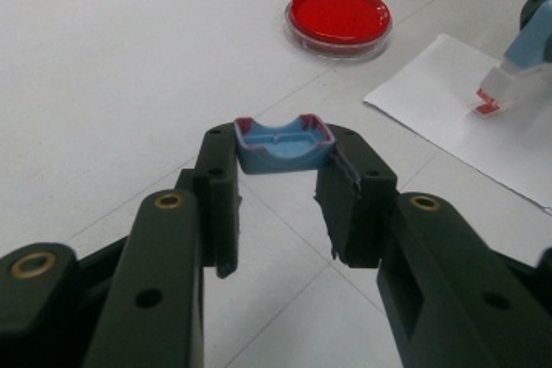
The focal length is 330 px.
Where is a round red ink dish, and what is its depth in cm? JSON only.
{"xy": [341, 28], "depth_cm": 24.1}
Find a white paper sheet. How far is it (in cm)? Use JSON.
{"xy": [519, 144], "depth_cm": 19.7}
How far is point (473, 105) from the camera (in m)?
0.21
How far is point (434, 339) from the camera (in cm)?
5.7
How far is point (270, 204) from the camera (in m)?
0.17
